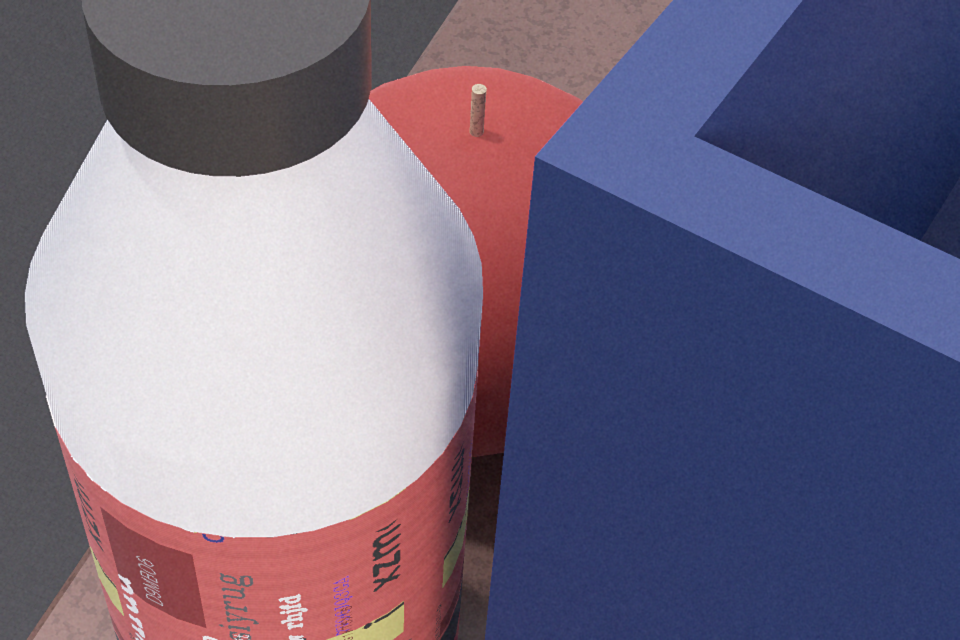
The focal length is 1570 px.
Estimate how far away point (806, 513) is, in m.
0.14
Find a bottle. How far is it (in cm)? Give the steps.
Pixel: (259, 334)
Endpoints: (26, 320), (480, 320)
Size in pixels = 480 - 26 = 454 px
True size ~ 5.6 cm
Distance = focal length * true size / size in pixels = 1570 * 5.6 / 454 = 19.4 cm
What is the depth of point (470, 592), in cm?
29.6
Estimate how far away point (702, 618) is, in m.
0.17
